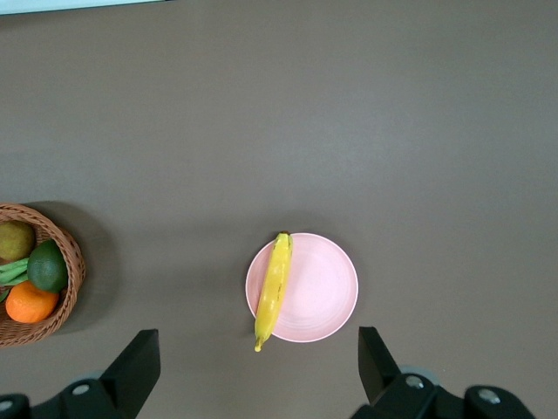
the point at [108, 233] z-depth: 62 cm
the point at [304, 340] distance from viewpoint: 60 cm
estimated depth of the point at [513, 286]: 60 cm
